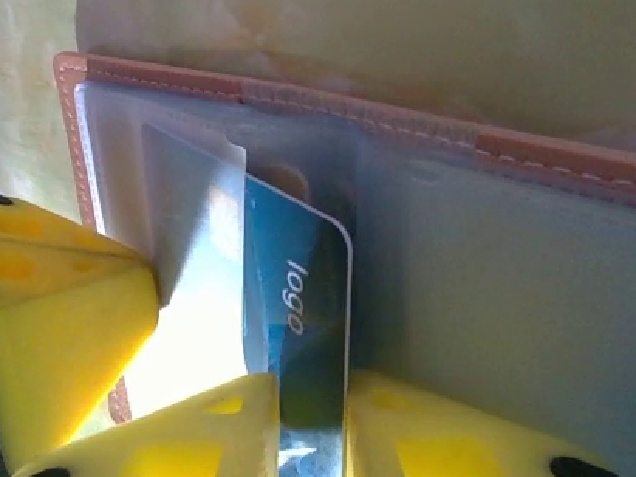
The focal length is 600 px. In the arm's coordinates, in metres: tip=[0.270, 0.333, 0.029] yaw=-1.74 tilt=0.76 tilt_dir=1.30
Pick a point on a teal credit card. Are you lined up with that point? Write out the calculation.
Teal credit card: at (300, 293)
Where the gripper would land, going straight down: (308, 399)
Error right in the picture ≈ 0.001 m
Error up in the picture ≈ 0.019 m
Picture right, in the arm's axes = (cos(yaw), sin(yaw)) = (cos(-1.74), sin(-1.74)) = (-0.168, -0.986)
Picture up, in the arm's axes = (-sin(yaw), cos(yaw)) = (0.986, -0.168)
Move = error right × picture right + error up × picture up = 0.001 × (-0.168, -0.986) + 0.019 × (0.986, -0.168) = (0.019, -0.004) m
Goal = tip + move = (0.270, 0.333) + (0.019, -0.004) = (0.289, 0.329) m
Length of the move = √(0.019² + (-0.004)²) = 0.019 m
Lined up (within 0.02 m)? 0.019 < 0.02, so yes
